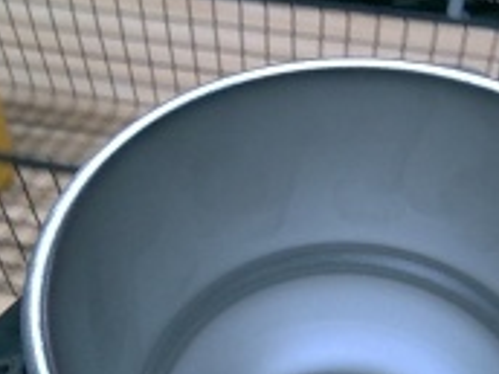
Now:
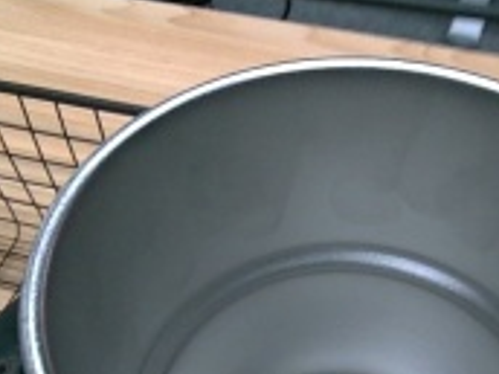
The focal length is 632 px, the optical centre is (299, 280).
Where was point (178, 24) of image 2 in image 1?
[171, 1]
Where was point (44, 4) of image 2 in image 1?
out of view
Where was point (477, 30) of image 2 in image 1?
hidden
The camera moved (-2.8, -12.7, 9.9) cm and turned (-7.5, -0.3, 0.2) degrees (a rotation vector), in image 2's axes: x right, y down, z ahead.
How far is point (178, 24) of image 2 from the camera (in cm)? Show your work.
In image 1: (171, 1)
Lens distortion: small
Without the rotation = (171, 1) rotated by (7.5, 0.3, -0.2) degrees = (164, -104)
Disparity in y = -104 − 24 = -128 px
Pixels from centre = -104 − 280 = -384 px
Depth = (focal length × move down − pixels from centre × move ahead) / disparity = (632 × (-12.7) − (-384) × 9.9) / (-128) = (-8026.4 − (-3801.6)) / (-128) = -4224.8 / (-128) = 33.0 cm
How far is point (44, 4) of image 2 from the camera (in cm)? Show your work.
In image 1: out of view, so can't triangulate
Estimated depth ≈ 34.4 cm
